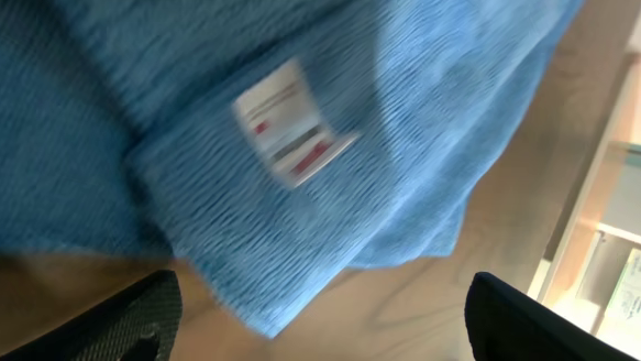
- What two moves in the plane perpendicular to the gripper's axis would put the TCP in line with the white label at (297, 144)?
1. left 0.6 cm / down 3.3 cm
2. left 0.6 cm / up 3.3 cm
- 2
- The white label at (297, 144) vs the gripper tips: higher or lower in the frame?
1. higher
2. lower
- 1
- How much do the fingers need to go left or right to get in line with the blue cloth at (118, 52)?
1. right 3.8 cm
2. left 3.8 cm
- 2
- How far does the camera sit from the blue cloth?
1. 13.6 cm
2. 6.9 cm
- 2
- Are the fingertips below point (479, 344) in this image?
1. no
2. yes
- 1
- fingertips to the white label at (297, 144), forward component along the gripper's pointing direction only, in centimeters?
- 2.2 cm
